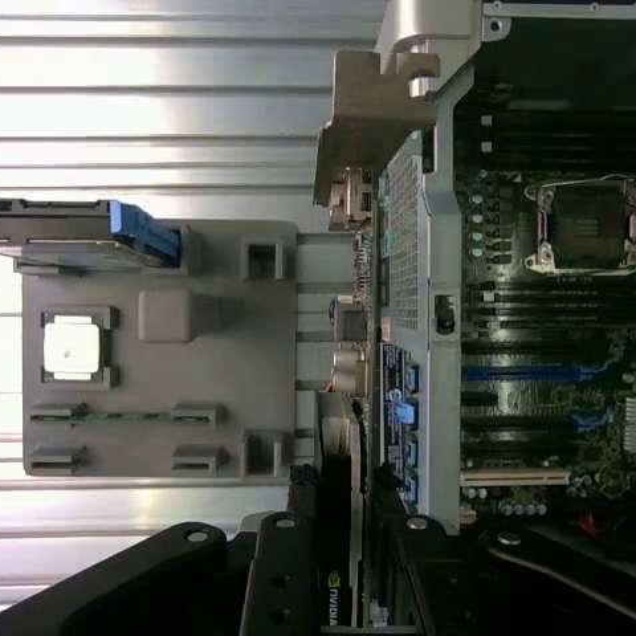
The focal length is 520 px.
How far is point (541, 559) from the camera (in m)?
0.092
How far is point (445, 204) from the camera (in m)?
0.265
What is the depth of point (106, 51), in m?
0.419
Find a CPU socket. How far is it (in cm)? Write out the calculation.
Location: (586, 217)
Edge pixels: (583, 182), (583, 272)
Size in pixels = 272 - 182 = 90 px
Actual size: about 7.1 cm
Depth = focal length * actual size / size in pixels = 520 * 7.1 / 90 = 41.0 cm
